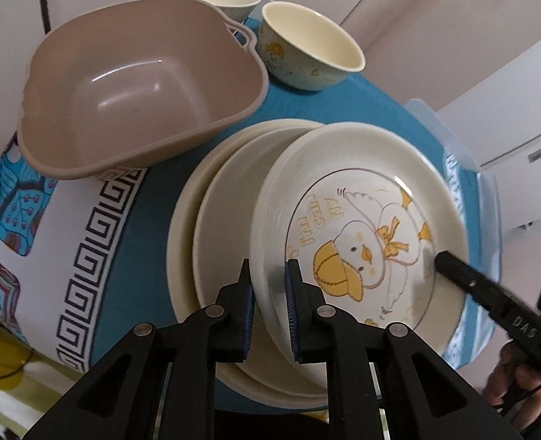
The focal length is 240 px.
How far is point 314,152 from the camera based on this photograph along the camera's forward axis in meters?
0.13

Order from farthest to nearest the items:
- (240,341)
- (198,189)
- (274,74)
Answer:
(274,74) > (198,189) > (240,341)

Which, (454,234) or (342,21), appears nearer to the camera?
(454,234)

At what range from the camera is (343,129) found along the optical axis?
133mm

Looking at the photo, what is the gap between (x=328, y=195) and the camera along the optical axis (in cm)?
14.9

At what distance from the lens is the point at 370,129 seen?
14.2 centimetres

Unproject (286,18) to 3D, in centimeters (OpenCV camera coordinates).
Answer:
(1.9, -24.3, 20.5)

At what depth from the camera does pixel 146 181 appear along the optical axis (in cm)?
14.2

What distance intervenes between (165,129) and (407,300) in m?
0.23

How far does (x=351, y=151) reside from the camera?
15.0 centimetres

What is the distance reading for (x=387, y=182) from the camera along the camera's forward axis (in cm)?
16.4

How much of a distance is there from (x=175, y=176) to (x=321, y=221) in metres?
0.10

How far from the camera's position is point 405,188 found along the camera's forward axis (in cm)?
16.7

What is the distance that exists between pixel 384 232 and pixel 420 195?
0.05 meters

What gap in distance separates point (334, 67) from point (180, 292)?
217 millimetres

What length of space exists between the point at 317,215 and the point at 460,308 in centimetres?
14.3

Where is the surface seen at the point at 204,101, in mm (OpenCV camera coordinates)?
(-55, -98, 171)

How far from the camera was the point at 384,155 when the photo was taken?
157 millimetres

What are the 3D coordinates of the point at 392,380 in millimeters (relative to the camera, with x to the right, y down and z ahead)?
(35, 47, 49)

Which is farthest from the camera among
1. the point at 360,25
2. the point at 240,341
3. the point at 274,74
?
the point at 360,25

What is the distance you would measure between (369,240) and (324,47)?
0.24m

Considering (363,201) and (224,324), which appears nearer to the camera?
(224,324)

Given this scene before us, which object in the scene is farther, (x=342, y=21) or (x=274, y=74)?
(x=342, y=21)
